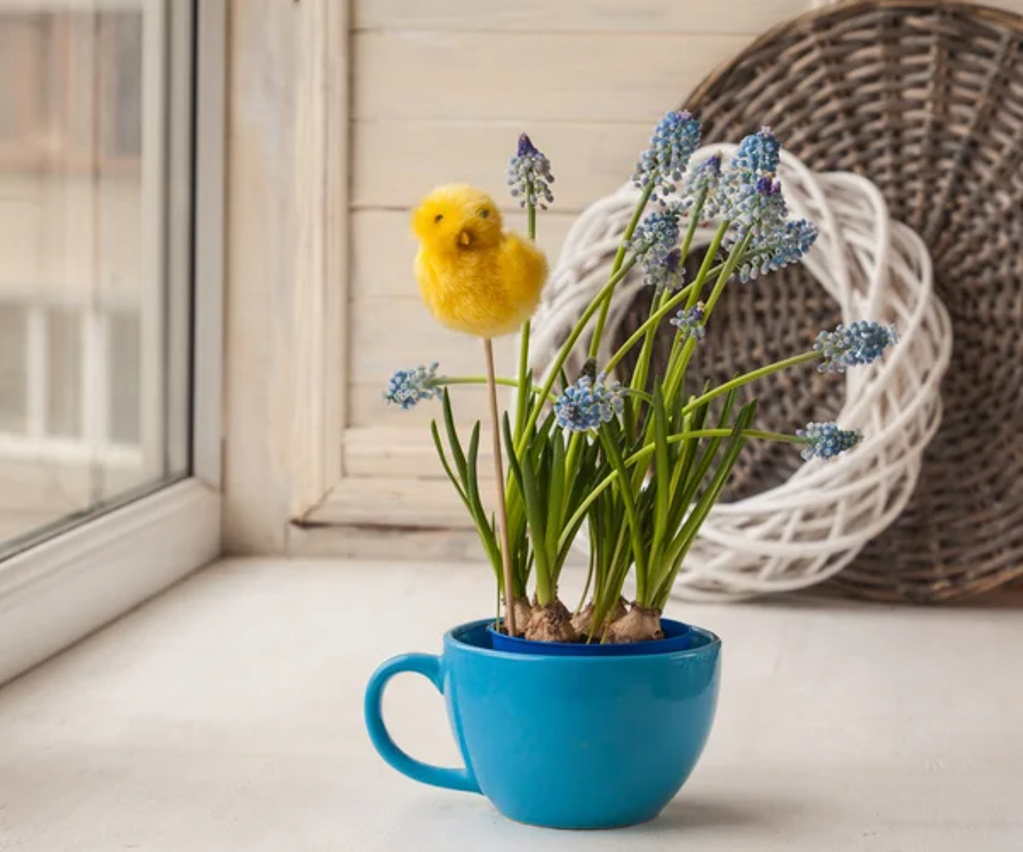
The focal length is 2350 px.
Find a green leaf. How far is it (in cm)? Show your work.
Position in the image: (706, 501)
Endpoints: (653, 605), (754, 401)
Size in pixels = sqrt((754 - 653)^2 + (605 - 401)^2) = 228 px
True size ≈ 8.5 cm
Distance = focal length * true size / size in pixels = 2350 * 8.5 / 228 = 87.6 cm
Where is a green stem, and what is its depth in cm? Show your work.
Position in the image: (672, 440)
Endpoints: (565, 525), (805, 438)
Size in pixels = sqrt((805 - 565)^2 + (525 - 438)^2) = 255 px
True size ≈ 9.4 cm
Distance = focal length * true size / size in pixels = 2350 * 9.4 / 255 = 86.6 cm
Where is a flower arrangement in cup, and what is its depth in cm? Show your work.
Position in the image: (606, 413)
Endpoints: (539, 638), (687, 116)
Size in pixels = sqrt((687 - 539)^2 + (638 - 116)^2) = 543 px
True size ≈ 20.0 cm
Distance = focal length * true size / size in pixels = 2350 * 20.0 / 543 = 86.6 cm
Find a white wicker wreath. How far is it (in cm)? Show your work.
Position in the image: (875, 394)
Endpoints: (728, 145), (838, 571)
Size in pixels = sqrt((838 - 728)^2 + (571 - 145)^2) = 440 px
True size ≈ 25.6 cm
Distance = focal length * true size / size in pixels = 2350 * 25.6 / 440 = 136.7 cm
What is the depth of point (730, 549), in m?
1.369
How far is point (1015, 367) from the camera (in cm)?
144.2
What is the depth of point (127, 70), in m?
1.466
